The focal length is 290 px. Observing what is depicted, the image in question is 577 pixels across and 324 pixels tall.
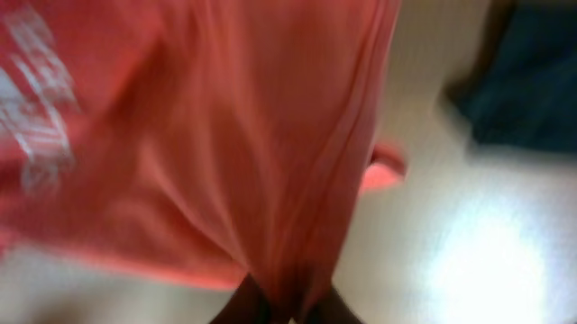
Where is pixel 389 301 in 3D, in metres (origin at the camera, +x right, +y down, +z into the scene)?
(0.106, 0.144, 0.298)

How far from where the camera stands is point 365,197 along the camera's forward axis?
0.28m

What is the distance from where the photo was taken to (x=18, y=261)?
1.318ft

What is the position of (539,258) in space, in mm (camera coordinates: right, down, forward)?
(224, 87, 256)

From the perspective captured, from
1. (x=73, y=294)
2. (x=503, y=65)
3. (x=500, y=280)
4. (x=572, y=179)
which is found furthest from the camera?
(x=73, y=294)

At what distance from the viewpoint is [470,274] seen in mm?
273

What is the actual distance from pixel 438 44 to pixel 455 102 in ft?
0.16

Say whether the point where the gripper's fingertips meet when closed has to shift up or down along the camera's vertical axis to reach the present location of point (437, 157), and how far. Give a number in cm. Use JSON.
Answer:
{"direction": "up", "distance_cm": 3.8}

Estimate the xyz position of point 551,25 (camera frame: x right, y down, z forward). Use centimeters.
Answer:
(18.6, -9.5, 20.4)

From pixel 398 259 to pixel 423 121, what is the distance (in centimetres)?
13.6

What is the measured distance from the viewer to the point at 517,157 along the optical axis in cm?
23.9

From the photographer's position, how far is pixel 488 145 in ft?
0.74

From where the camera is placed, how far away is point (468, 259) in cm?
27.0

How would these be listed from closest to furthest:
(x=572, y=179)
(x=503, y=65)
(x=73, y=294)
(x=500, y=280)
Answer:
(x=503, y=65) < (x=572, y=179) < (x=500, y=280) < (x=73, y=294)

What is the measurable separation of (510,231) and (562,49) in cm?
15.0

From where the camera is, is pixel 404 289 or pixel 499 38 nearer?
pixel 499 38

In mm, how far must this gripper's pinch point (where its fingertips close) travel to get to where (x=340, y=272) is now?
228

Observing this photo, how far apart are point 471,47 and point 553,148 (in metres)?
0.10

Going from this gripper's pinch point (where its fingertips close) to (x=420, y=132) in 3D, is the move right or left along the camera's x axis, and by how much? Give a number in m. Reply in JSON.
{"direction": "right", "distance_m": 0.115}

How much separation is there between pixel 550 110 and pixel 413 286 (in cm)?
19.1

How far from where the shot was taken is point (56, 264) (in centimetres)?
38.8

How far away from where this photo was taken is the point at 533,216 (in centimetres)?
24.8

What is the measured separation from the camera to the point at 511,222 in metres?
0.25

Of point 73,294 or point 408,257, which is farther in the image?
point 73,294

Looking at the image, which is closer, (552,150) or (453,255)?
(552,150)

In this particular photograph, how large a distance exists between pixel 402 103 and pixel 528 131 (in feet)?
0.30

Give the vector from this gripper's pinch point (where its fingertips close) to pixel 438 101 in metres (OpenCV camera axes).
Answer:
(0.126, -0.084, 0.145)
